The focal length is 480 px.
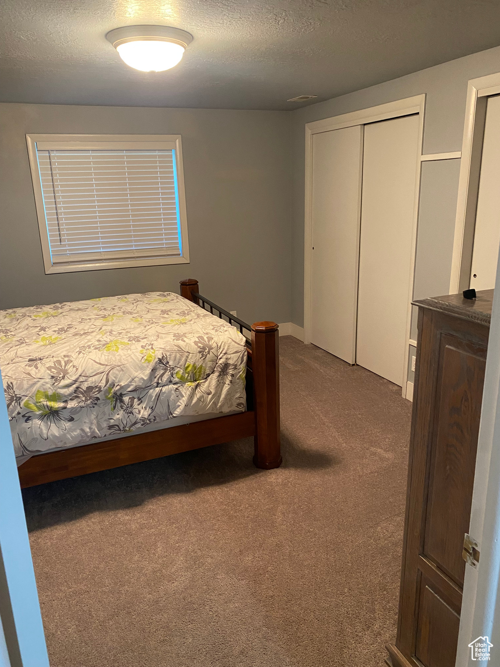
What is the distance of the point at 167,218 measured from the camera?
4.42m

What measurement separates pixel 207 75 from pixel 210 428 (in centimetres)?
213

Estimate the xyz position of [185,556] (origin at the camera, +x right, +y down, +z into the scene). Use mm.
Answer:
(-280, 975, 2105)

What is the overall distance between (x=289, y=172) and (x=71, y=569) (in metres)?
3.85

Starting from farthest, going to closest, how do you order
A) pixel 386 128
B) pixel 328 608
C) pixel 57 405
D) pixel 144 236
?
pixel 144 236
pixel 386 128
pixel 57 405
pixel 328 608

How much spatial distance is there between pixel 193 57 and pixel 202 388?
1.74 m

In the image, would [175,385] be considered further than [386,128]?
No

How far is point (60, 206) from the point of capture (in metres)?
4.04

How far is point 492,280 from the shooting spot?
9.04 ft

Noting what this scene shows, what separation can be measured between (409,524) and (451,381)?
0.49 metres

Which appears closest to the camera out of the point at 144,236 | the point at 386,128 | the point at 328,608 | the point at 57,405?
the point at 328,608

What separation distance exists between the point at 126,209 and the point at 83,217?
373mm

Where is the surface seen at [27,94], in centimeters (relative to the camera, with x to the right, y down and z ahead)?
(-157, -168, 339)

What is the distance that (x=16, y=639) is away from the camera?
631 mm

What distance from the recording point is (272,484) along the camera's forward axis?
2596mm

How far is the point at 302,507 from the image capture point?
239cm

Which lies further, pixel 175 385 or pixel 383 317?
pixel 383 317

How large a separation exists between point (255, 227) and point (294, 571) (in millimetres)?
3368

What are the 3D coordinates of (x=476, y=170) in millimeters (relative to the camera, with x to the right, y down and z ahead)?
(1294, -933, 2748)

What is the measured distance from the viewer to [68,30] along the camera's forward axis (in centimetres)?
205

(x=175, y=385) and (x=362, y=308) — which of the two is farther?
(x=362, y=308)

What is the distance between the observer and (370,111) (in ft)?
11.4

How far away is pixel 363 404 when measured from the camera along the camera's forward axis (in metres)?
3.49
